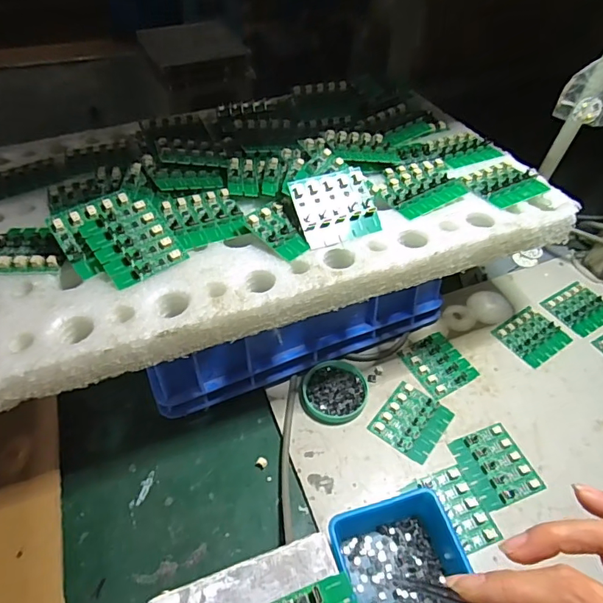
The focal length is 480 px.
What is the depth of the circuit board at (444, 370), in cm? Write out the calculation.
Edges: (418, 341), (458, 389)
Real span ≈ 6.9 cm
Span in pixels = √((458 - 418)² + (389 - 341)²) = 62 px
Distance from the camera = focal length × real span / span in pixels = 480 × 6.9 / 62 = 53.4 cm
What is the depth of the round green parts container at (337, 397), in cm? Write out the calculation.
Edges: (299, 393), (368, 393)
Real span ≈ 7.2 cm
Span in pixels = 368 - 299 = 69 px
Distance from the camera = focal length × real span / span in pixels = 480 × 7.2 / 69 = 50.1 cm
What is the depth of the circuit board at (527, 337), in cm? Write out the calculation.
Edges: (512, 316), (555, 355)
Real span ≈ 6.6 cm
Span in pixels = √((555 - 512)² + (355 - 316)²) = 58 px
Distance from the camera = focal length × real span / span in pixels = 480 × 6.6 / 58 = 54.6 cm
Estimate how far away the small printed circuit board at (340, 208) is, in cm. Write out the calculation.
Edges: (298, 219), (373, 196)
Real span ≈ 6.8 cm
Span in pixels = √((373 - 298)² + (219 - 196)²) = 78 px
Distance from the camera = focal length × real span / span in pixels = 480 × 6.8 / 78 = 41.8 cm
